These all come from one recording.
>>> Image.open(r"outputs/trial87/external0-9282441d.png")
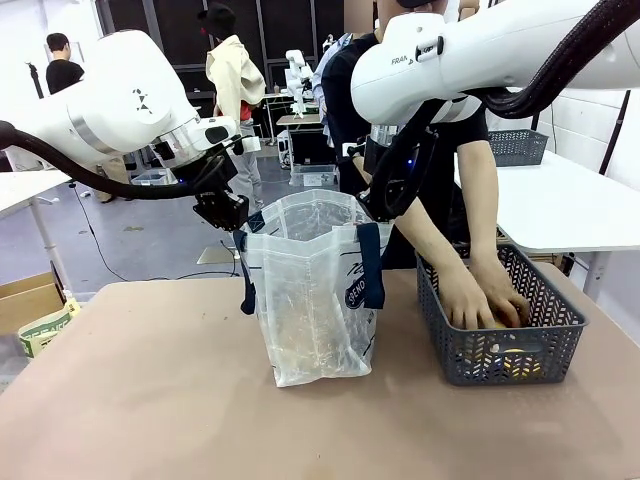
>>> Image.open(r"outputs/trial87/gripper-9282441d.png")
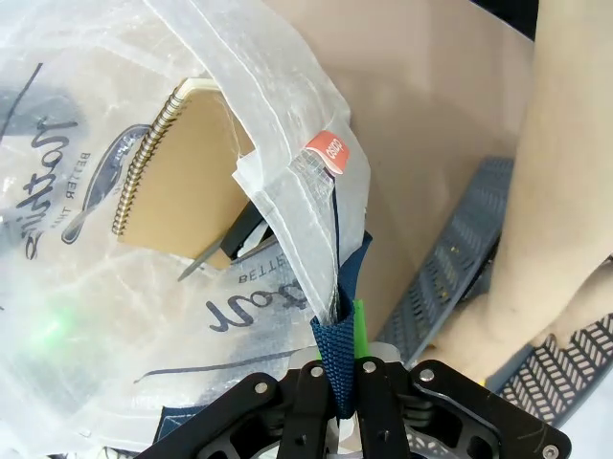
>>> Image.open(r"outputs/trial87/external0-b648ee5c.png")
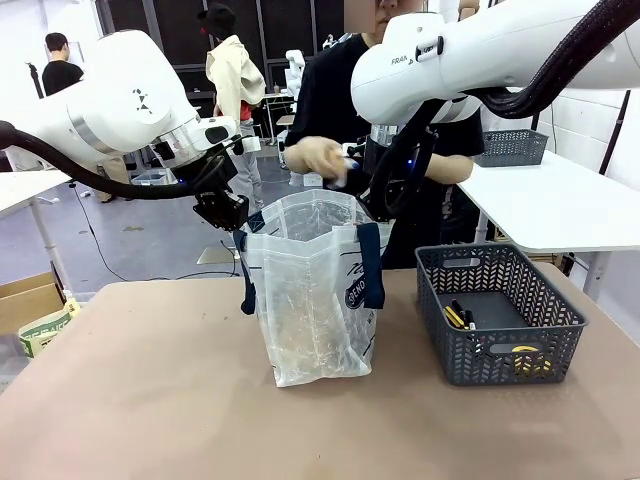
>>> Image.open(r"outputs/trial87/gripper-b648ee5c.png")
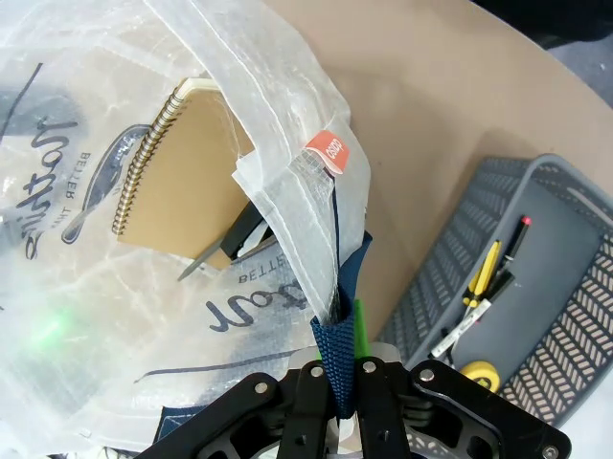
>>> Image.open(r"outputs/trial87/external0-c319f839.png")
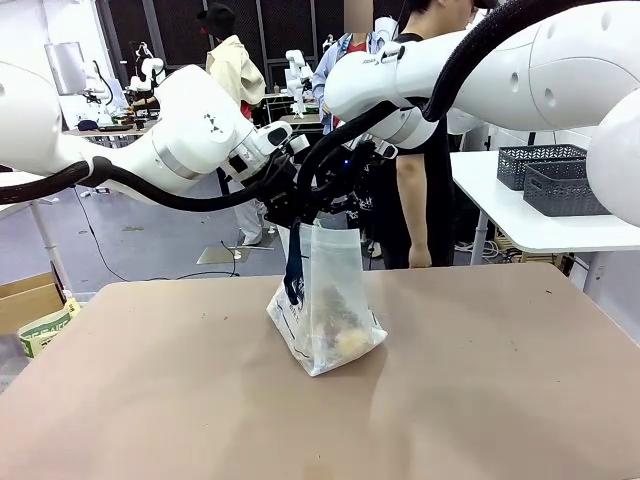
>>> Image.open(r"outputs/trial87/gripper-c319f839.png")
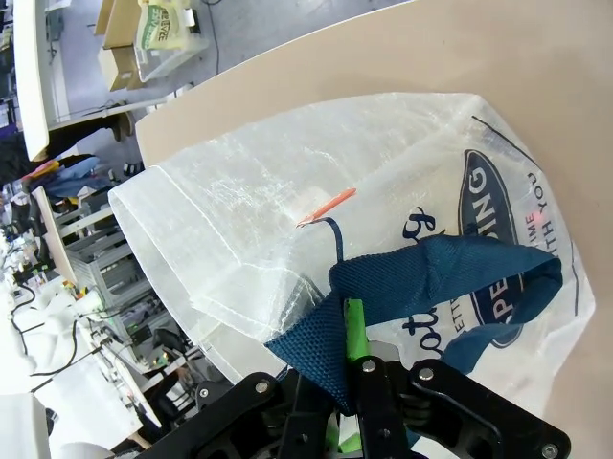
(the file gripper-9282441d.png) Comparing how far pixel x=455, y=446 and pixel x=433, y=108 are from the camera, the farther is pixel x=433, y=108.
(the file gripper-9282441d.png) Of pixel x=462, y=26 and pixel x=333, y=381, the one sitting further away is pixel x=462, y=26.
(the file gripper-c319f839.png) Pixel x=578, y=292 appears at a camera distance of 25.2 cm.
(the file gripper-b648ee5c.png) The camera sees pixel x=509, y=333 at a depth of 37.0 cm.
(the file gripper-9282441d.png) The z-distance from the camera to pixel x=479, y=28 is 28.7 cm.
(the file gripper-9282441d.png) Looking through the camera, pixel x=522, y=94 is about 29.8 cm away.
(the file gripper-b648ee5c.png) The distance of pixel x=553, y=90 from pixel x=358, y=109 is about 22.6 cm.
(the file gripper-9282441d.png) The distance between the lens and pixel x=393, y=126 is 33.7 cm.
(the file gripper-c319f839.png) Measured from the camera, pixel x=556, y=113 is 23.6 cm away.
